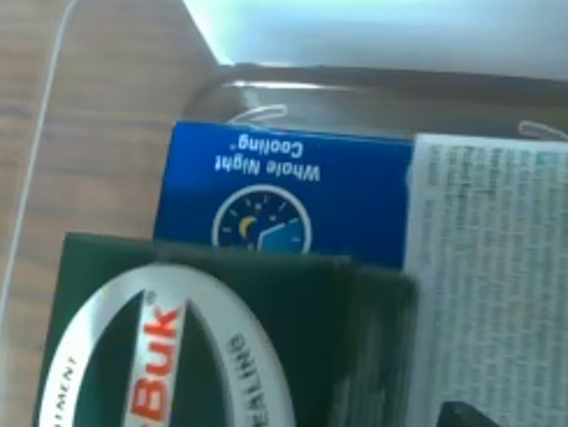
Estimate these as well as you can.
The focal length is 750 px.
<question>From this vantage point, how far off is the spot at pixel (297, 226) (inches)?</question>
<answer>6.0 in</answer>
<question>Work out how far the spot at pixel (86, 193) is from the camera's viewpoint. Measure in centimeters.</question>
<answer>20.0 cm</answer>
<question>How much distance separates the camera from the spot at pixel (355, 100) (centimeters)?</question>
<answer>19.0 cm</answer>
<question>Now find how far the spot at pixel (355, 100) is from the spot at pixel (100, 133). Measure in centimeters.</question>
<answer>6.8 cm</answer>
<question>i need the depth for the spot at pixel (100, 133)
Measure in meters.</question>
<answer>0.201 m</answer>
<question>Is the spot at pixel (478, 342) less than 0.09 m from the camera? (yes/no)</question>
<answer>no</answer>
